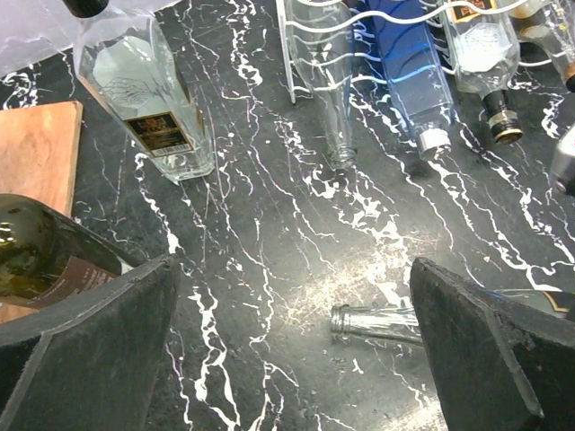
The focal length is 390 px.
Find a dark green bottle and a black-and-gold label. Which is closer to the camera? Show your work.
Dark green bottle: at (19, 256), depth ≈ 25.1 cm
Black-and-gold label: at (156, 129), depth ≈ 37.1 cm
Comparison: 25.1 < 37.1
Answer: dark green bottle
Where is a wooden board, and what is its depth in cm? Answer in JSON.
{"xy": [0, 152], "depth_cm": 49.2}
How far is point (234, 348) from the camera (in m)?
0.405
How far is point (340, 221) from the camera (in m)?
0.447
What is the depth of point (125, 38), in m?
0.293
